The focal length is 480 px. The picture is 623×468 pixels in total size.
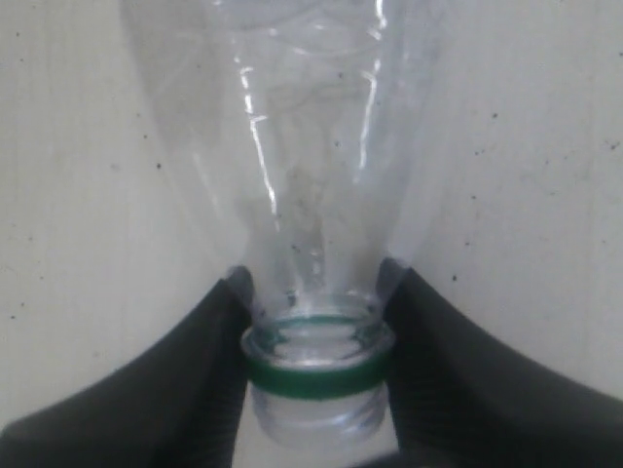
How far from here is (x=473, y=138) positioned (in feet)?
0.403

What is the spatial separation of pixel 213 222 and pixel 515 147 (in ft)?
0.261

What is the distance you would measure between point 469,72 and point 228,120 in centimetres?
6.2

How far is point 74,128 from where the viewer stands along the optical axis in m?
0.152

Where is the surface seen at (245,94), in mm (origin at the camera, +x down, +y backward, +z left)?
(-29, -119, 16)

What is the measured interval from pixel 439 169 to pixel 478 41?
0.034 m

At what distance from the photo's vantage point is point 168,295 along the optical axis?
0.149 metres

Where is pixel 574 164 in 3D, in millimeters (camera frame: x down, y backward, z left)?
(-12, -118, -64)

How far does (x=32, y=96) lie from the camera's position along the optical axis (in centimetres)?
15.6

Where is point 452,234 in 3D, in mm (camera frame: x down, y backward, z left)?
(6, -127, -38)

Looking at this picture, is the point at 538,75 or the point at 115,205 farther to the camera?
the point at 115,205

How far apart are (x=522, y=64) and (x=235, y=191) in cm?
7.8

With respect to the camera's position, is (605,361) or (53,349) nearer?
(605,361)

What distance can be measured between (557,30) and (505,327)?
0.242 feet

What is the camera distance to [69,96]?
0.152m

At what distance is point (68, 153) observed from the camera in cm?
15.4

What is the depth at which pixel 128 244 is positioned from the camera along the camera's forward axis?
0.151 m

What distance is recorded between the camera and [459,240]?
126 mm

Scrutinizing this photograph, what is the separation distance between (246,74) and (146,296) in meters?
0.078

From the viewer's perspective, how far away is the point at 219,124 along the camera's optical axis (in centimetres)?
12.2
